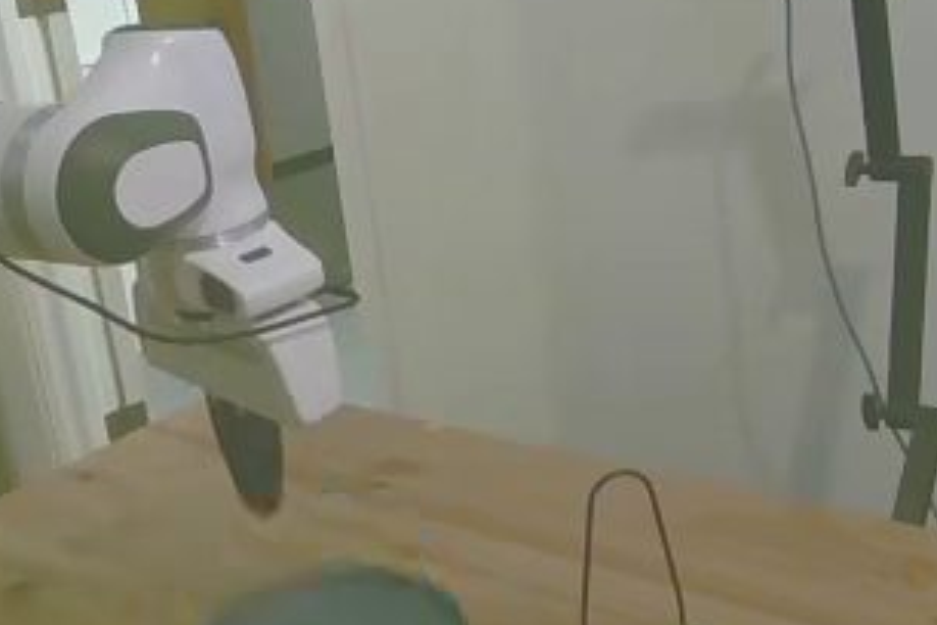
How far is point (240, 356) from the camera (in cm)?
78.0
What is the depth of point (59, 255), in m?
0.685
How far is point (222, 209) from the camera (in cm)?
75.5
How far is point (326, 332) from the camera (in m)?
0.756
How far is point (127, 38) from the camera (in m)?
0.719
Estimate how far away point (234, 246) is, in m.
0.761
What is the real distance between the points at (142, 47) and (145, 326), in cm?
23.9
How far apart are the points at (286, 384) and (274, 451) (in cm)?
12.0
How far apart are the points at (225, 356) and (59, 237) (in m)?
0.167
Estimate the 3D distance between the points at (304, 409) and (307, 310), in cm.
6.1
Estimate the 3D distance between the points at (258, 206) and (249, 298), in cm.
7.7
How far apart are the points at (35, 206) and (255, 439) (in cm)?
24.5
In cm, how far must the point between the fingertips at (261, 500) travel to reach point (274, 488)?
1.7
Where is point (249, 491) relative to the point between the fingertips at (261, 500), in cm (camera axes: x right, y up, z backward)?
-0.7, 1.0, 1.4
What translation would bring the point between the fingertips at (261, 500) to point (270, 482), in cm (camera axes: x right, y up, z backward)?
0.8, 1.6, 1.3
